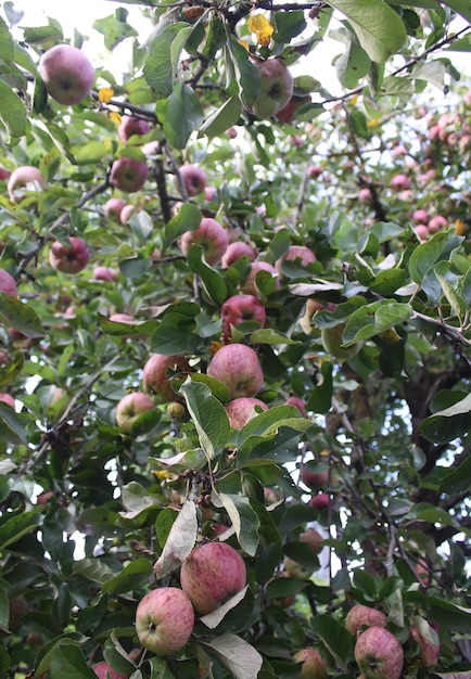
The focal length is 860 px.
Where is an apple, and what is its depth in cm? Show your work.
Location: (212, 575)
Edges: (193, 605), (230, 546)
Apparent size = sqrt((230 - 193)^2 + (605 - 546)^2) = 70 px
True size: about 7.0 cm
Depth = focal length * true size / apparent size = 860 * 7.0 / 70 = 86.0 cm
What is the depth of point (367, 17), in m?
0.848
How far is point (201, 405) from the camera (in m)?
0.835
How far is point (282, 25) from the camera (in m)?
1.000
